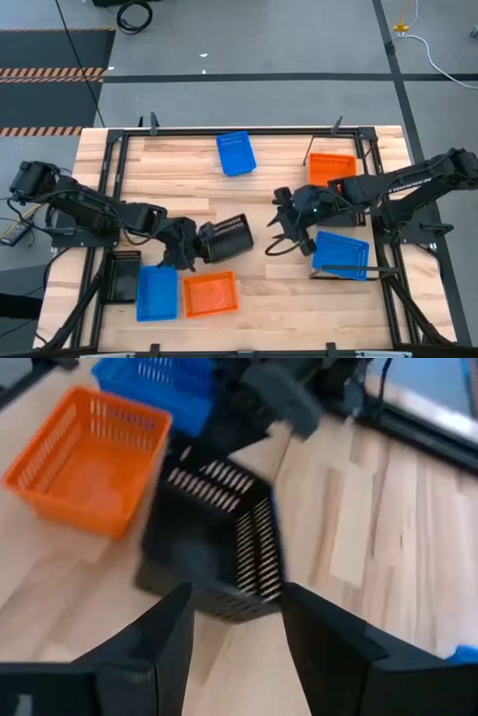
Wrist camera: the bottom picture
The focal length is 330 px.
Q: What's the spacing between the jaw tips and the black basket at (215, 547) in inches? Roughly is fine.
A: about 9 inches
